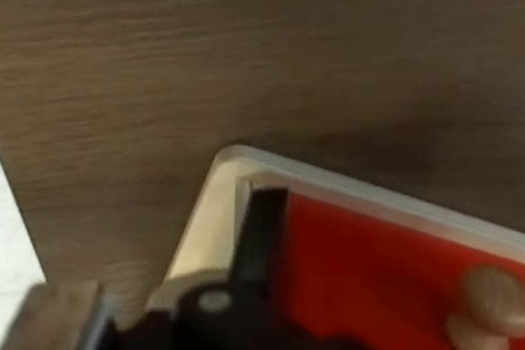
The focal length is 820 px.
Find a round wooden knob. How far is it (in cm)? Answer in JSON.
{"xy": [498, 299], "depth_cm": 20.9}
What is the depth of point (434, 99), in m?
0.25
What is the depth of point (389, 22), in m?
0.23
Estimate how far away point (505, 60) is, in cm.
24.1
